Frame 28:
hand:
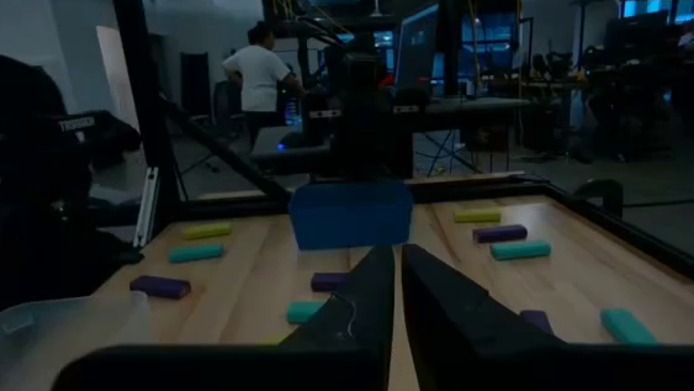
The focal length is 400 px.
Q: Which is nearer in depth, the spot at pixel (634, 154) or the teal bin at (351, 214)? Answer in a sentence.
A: Depth-wise, of the spot at pixel (634, 154) and the teal bin at (351, 214), the nearer is the teal bin at (351, 214).
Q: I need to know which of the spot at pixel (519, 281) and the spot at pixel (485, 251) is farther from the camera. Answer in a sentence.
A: As for the spot at pixel (519, 281) and the spot at pixel (485, 251), the farther away is the spot at pixel (485, 251).
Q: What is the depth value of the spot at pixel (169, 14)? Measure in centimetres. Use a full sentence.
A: The distance between the camera and the spot at pixel (169, 14) comes out to 489.3 cm.
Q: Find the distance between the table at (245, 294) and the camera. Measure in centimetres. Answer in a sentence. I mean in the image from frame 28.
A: The camera sees the table at (245, 294) at a depth of 49.2 cm.
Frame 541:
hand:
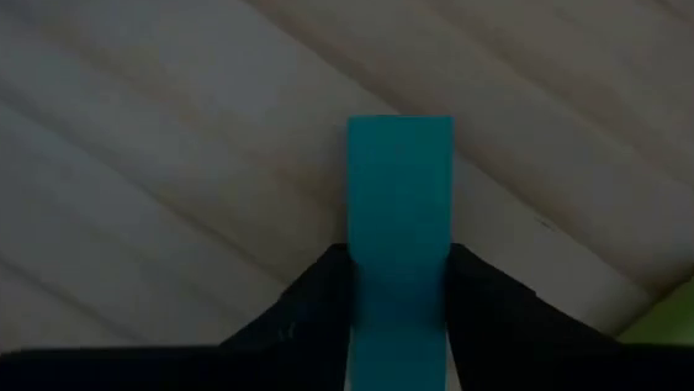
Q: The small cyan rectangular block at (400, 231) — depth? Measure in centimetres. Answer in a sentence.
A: The distance between the lens and the small cyan rectangular block at (400, 231) is 9.6 cm.
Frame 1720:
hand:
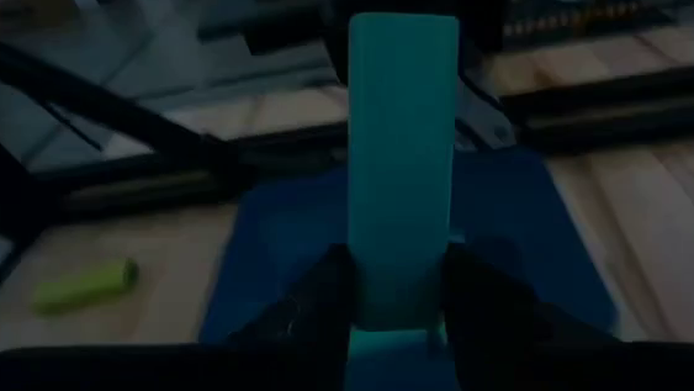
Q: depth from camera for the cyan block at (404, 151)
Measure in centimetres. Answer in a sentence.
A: The cyan block at (404, 151) has a depth from the camera of 8.8 cm.
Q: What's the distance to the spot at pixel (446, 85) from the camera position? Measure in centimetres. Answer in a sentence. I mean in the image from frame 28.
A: The spot at pixel (446, 85) has a depth from the camera of 116.1 cm.
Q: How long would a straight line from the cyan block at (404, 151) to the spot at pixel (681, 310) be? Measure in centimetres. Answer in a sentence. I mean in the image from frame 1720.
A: The vector from the cyan block at (404, 151) to the spot at pixel (681, 310) has a length of 22.1 cm.
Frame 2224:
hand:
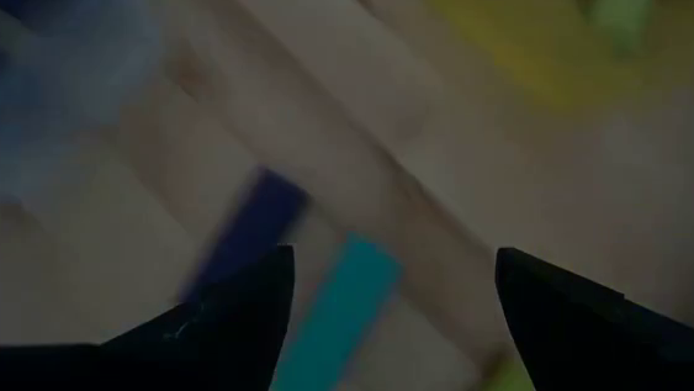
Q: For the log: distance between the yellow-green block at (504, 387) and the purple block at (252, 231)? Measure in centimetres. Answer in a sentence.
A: The distance of the yellow-green block at (504, 387) from the purple block at (252, 231) is about 13.9 cm.
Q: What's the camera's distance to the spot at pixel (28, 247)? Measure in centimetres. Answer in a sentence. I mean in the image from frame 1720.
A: Along the camera's viewing axis, the spot at pixel (28, 247) is 37.7 cm out.
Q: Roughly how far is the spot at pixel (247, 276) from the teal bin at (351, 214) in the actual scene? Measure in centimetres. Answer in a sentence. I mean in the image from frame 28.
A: The Euclidean distance from the spot at pixel (247, 276) to the teal bin at (351, 214) measures 16.8 cm.
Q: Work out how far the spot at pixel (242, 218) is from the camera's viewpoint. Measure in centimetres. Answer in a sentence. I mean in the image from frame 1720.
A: The camera depth at the spot at pixel (242, 218) is 24.2 cm.
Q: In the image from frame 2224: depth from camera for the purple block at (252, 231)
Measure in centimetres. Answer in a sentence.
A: From the lens, the purple block at (252, 231) is about 19.5 cm away.
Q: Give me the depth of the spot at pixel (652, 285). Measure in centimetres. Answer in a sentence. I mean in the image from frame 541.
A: Relative to the camera, the spot at pixel (652, 285) sits at a depth of 10.7 cm.
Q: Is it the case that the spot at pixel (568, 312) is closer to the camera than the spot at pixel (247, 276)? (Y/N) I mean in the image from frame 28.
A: Y
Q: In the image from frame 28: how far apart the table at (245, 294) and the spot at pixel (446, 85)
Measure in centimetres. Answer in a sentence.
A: The table at (245, 294) and the spot at pixel (446, 85) are 90.3 cm apart.
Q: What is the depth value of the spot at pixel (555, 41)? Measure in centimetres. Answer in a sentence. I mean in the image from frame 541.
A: The spot at pixel (555, 41) appears at a camera distance of 9.6 cm.
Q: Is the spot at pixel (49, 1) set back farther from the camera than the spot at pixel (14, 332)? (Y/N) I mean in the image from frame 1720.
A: Y
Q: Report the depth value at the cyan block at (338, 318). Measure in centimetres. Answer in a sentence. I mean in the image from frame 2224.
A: The cyan block at (338, 318) lies at roughly 18.2 cm from the camera.
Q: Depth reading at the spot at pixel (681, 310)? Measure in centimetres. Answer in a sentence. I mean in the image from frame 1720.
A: The photo places the spot at pixel (681, 310) at a depth of 21.0 cm.
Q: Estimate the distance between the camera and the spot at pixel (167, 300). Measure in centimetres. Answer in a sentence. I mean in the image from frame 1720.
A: The spot at pixel (167, 300) lies at roughly 29.6 cm from the camera.
